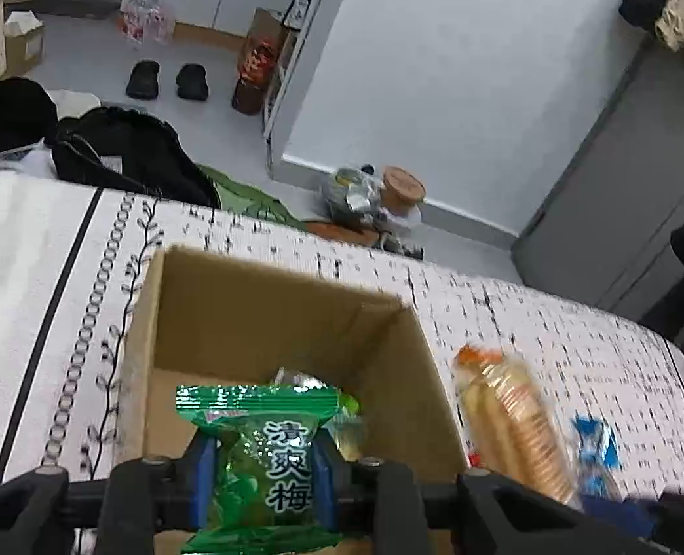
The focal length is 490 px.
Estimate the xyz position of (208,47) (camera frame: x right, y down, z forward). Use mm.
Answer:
(-605, -1140, 2134)

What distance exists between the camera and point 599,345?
1.788ft

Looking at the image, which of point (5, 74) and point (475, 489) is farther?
point (5, 74)

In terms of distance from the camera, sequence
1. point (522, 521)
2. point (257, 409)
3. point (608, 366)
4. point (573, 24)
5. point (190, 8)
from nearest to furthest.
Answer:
point (522, 521)
point (257, 409)
point (608, 366)
point (573, 24)
point (190, 8)

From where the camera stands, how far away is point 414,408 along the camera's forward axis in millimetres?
270

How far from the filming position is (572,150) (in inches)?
59.85

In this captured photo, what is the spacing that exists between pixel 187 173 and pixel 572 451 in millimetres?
952

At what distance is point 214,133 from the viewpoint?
1533mm

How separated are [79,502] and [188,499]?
2.3cm

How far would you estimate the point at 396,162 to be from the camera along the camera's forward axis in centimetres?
150.0

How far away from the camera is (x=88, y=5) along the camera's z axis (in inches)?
86.04

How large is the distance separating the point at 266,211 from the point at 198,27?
145.6 cm

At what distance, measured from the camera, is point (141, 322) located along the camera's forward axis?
0.721ft

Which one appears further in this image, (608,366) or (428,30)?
(428,30)

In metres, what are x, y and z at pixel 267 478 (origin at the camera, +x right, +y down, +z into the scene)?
(-0.020, 0.056, 0.128)

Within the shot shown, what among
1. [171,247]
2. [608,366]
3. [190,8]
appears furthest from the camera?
[190,8]

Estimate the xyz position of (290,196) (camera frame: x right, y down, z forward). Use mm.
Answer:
(-148, -239, 1421)

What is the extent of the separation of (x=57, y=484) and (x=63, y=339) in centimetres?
24.7

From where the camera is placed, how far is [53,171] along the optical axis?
2.780 feet

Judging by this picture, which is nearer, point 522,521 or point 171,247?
point 522,521

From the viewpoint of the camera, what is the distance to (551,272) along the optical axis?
1563 mm

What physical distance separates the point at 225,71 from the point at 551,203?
56.17 inches

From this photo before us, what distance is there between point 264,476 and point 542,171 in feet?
5.48
